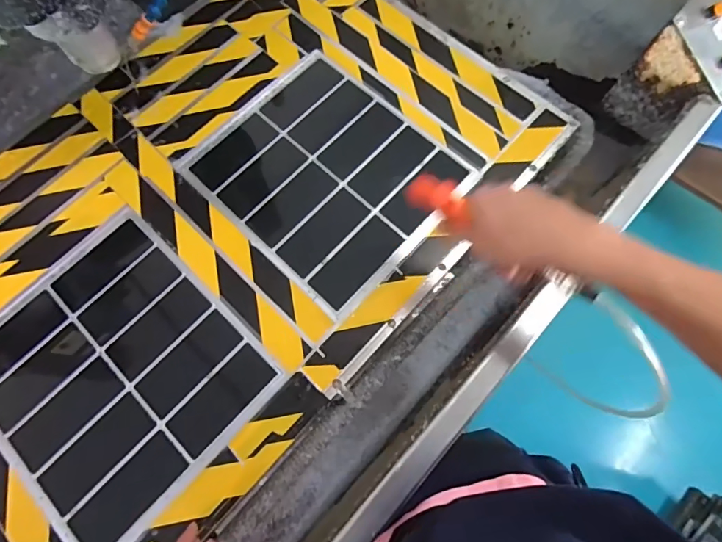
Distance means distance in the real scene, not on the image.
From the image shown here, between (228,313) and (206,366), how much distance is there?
6.8 centimetres

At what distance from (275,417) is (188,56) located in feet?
1.792

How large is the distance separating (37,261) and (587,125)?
0.802 m

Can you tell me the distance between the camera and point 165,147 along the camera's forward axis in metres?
0.615

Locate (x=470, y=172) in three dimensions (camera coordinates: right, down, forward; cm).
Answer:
(15.2, -14.0, 62.0)

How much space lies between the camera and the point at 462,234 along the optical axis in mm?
424

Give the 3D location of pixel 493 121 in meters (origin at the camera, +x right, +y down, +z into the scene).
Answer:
(0.193, -0.220, 0.644)

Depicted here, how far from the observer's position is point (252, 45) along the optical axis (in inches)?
26.37

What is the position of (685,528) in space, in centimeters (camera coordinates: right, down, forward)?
(77.1, 60.9, 114.3)

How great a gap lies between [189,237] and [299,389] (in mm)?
248

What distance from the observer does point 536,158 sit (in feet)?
2.047

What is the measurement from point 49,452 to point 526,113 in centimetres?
76.2

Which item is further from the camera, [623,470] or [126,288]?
[623,470]

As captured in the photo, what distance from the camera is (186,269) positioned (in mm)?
574

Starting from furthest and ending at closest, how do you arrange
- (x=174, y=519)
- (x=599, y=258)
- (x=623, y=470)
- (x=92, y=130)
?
(x=623, y=470)
(x=92, y=130)
(x=174, y=519)
(x=599, y=258)

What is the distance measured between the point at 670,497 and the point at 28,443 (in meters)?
1.568

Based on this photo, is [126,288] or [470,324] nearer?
[470,324]

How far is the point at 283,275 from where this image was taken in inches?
22.56

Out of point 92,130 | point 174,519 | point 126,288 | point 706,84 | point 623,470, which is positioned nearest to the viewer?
point 174,519

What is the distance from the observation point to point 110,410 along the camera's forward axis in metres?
0.528

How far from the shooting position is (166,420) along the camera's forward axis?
52.8 cm

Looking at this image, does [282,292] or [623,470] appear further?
[623,470]

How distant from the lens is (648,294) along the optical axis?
0.317m
